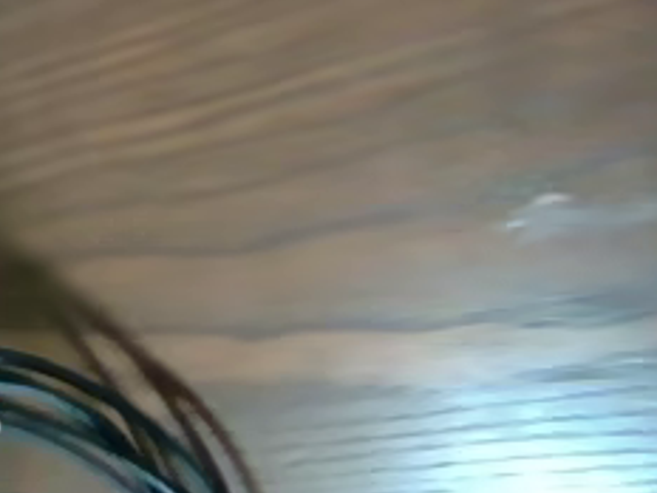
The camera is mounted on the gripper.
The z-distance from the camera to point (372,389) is 25.5 cm.
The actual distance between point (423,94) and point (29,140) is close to 12.6 cm.
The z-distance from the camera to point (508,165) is 22.6 cm.
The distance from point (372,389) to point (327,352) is 1.6 cm.
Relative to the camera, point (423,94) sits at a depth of 23.1 cm.
